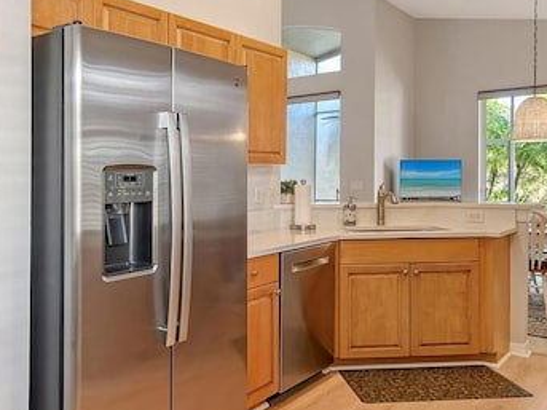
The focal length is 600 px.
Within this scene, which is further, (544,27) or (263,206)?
(544,27)

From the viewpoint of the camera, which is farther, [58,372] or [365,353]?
[365,353]

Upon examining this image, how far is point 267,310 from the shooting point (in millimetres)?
3047

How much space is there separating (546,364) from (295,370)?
1.83 metres

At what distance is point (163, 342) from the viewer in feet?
6.63

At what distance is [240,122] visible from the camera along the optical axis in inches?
95.7

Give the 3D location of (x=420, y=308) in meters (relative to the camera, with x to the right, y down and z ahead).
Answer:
(0.90, 0.64, 3.86)

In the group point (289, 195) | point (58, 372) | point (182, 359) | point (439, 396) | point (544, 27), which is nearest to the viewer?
point (58, 372)

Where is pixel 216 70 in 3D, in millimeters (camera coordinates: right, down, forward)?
(-223, -515, 2273)

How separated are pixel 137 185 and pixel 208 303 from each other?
58 centimetres

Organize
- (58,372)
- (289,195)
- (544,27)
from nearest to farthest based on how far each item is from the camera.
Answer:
(58,372) < (289,195) < (544,27)

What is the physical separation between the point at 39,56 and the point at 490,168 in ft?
24.1

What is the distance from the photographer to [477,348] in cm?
396

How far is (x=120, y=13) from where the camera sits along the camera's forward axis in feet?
8.95

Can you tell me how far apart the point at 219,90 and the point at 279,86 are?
1.61 metres

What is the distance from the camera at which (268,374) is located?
122 inches

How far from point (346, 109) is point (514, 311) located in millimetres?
3458

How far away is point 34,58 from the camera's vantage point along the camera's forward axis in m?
1.82

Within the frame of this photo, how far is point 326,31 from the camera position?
7.41 m

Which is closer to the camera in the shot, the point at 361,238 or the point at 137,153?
the point at 137,153

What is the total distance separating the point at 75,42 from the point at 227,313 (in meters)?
1.19

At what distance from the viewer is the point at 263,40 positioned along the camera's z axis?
13.0 ft

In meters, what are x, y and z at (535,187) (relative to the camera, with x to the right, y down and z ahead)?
(3.34, -0.23, 8.05)
